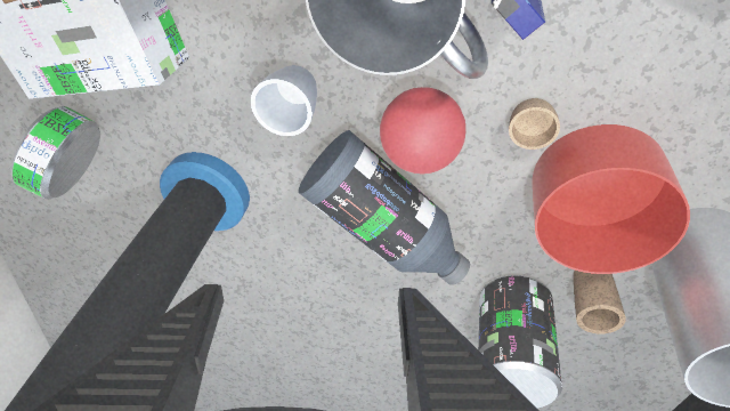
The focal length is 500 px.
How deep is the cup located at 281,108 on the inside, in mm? 36
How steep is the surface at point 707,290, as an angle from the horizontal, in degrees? 89
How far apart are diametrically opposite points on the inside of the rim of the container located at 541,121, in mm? 33
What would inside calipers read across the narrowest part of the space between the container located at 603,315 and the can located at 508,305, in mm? 23
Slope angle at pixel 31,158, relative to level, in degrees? 32
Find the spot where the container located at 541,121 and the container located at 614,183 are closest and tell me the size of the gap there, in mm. 11
